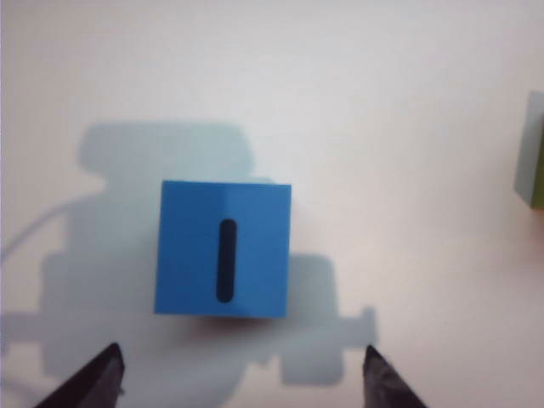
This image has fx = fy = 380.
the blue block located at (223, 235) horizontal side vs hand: Left
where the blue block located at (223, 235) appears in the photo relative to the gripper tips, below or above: Above
